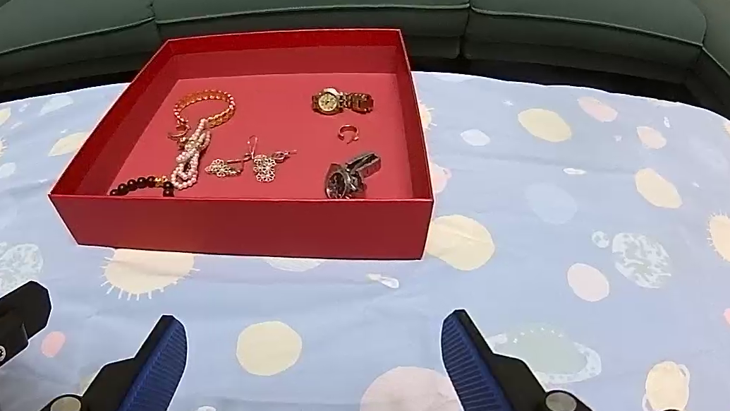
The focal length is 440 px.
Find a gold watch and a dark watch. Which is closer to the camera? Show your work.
Gold watch: pixel (340, 101), depth ≈ 36.8 cm
Dark watch: pixel (349, 176), depth ≈ 28.2 cm
Compare the depths: 28.2 < 36.8
Closer to the camera: dark watch
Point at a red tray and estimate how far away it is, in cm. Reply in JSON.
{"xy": [240, 226], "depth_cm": 24.4}
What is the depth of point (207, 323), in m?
0.23
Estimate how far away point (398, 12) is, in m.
0.83
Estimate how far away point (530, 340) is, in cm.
20.4
